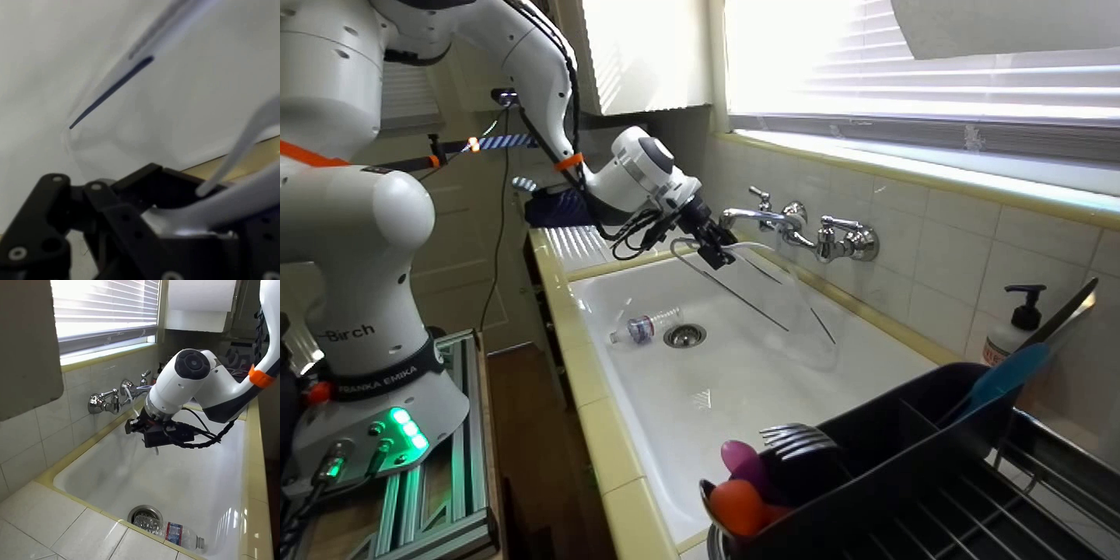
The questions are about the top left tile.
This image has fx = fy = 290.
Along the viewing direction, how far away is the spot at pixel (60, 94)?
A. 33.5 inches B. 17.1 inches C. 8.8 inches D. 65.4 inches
B.
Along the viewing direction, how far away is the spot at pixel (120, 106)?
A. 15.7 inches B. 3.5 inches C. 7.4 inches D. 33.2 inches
A.
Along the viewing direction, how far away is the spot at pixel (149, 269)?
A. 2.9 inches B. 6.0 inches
A.
